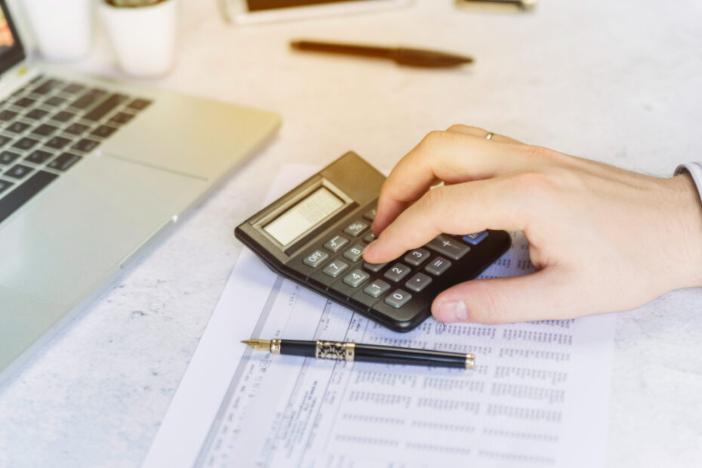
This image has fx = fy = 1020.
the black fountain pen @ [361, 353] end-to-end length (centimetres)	11.4
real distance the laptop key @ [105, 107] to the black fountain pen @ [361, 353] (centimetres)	27.8
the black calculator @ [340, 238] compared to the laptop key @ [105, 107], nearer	black calculator
